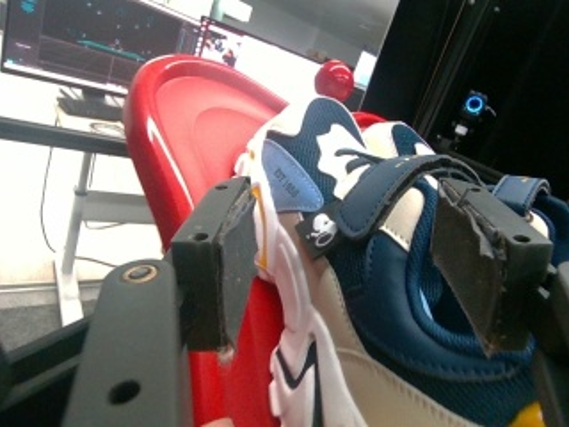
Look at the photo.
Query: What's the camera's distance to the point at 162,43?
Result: Roughly 1511 millimeters from the viewpoint.
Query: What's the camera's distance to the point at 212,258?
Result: Roughly 77 millimeters from the viewpoint.
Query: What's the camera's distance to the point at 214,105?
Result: Roughly 256 millimeters from the viewpoint.
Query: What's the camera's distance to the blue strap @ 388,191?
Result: Roughly 144 millimeters from the viewpoint.
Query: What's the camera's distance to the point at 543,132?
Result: Roughly 1183 millimeters from the viewpoint.
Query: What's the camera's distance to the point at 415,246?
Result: Roughly 136 millimeters from the viewpoint.
